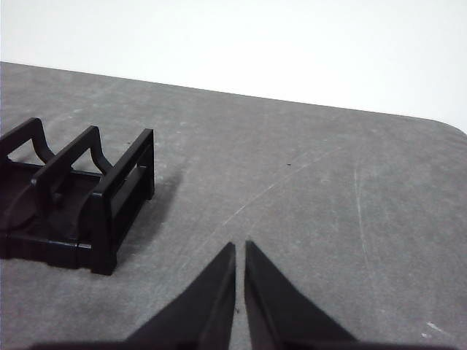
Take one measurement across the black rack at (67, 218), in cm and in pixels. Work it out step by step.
True size ~ 11.4 cm
Edges: (67, 267), (80, 135)
Size in pixels = sqrt((80 - 67)**2 + (267 - 135)**2) = 133 px
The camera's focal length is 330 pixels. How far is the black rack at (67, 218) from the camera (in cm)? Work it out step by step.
Distance = focal length * true size / size in pixels = 330 * 11.4 / 133 = 28.3 cm
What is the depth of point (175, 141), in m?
0.481
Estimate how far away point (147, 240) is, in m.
0.304
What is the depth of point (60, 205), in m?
0.306
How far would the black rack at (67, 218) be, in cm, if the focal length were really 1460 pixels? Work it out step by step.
Distance = focal length * true size / size in pixels = 1460 * 11.4 / 133 = 125.1 cm
